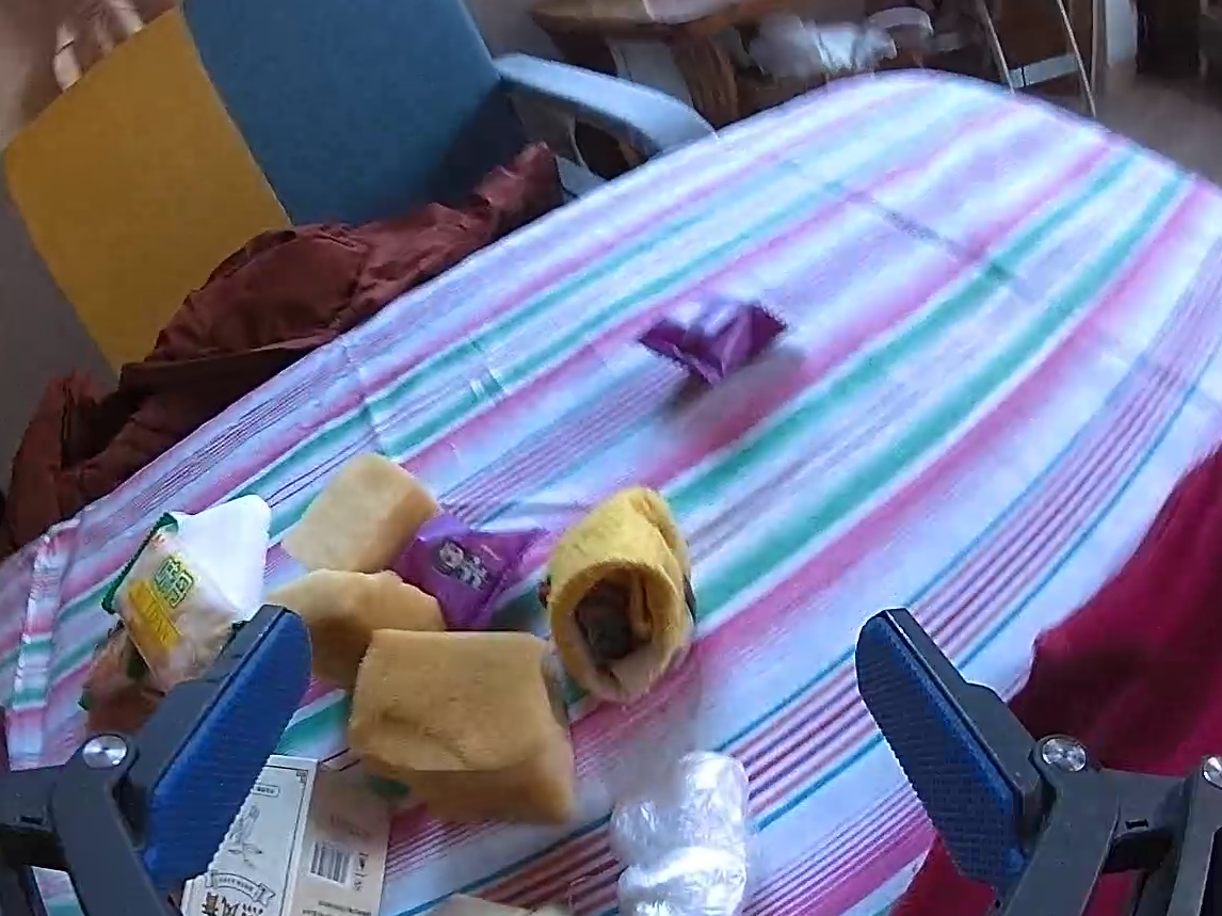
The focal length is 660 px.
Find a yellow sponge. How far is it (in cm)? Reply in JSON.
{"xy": [457, 718], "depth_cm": 15.9}
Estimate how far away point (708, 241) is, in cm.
39.7
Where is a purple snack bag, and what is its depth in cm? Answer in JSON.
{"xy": [457, 564], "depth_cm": 25.3}
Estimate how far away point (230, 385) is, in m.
0.508
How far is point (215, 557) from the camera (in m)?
0.265
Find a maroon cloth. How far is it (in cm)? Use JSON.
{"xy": [292, 290], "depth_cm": 54.0}
